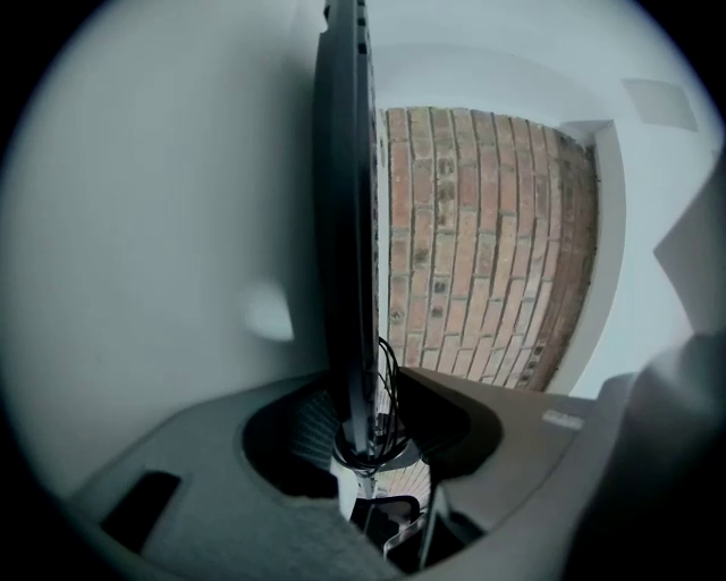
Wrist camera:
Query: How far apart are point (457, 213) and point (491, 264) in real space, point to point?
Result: Approx. 18.3 centimeters.
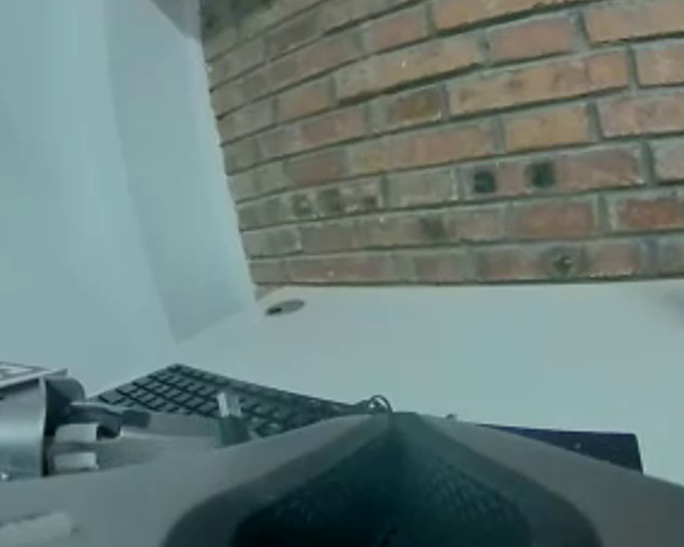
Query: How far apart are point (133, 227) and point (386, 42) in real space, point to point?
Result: Approx. 55.4 centimeters.
